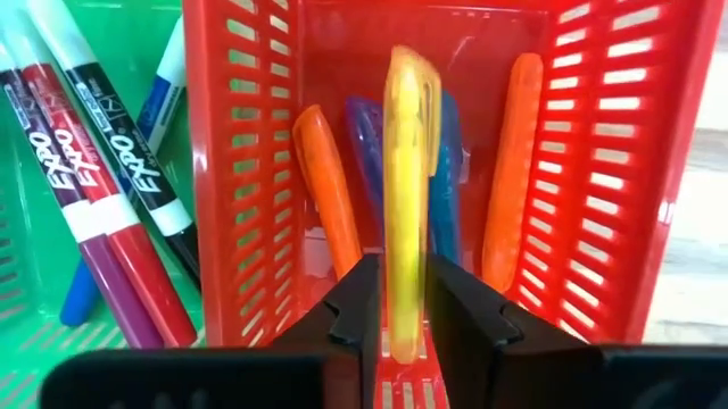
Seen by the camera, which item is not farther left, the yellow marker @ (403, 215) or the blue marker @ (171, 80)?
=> the yellow marker
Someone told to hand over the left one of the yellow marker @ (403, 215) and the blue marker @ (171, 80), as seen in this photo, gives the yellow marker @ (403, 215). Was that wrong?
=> yes
